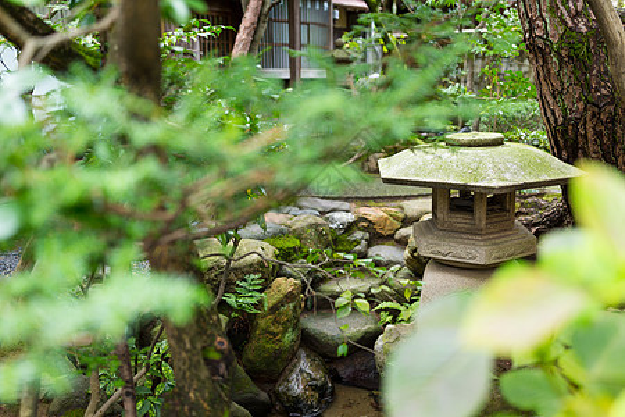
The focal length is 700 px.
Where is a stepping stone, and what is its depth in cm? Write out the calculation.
Position in the image: (332, 334)
Opposite edges: (302, 332), (381, 328)
Span in pixels = sqrt((381 - 302)^2 + (332 - 328)^2) = 79 px
Physical span: about 27.6 cm
Depth = focal length * physical span / span in pixels = 700 * 27.6 / 79 = 244.6 cm
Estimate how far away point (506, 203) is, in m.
2.028
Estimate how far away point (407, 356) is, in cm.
72.8
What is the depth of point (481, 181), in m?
1.789
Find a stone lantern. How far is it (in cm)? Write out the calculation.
Position in the image: (472, 203)
Opposite edges: (421, 299), (503, 138)
Span in pixels = sqrt((503 - 421)^2 + (299 - 138)^2) = 181 px
Physical span: about 50.3 cm
Depth = focal length * physical span / span in pixels = 700 * 50.3 / 181 = 194.5 cm
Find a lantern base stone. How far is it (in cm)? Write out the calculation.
Position in the image: (472, 245)
Opposite edges: (417, 243), (535, 248)
Span in pixels = sqrt((535 - 417)^2 + (248 - 243)^2) = 118 px
Physical span: about 33.5 cm
Depth = focal length * physical span / span in pixels = 700 * 33.5 / 118 = 198.7 cm
